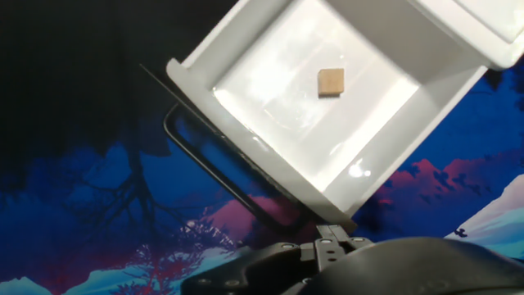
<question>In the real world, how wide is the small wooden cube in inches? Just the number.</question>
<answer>0.8</answer>
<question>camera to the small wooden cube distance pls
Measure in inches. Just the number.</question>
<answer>12.3</answer>
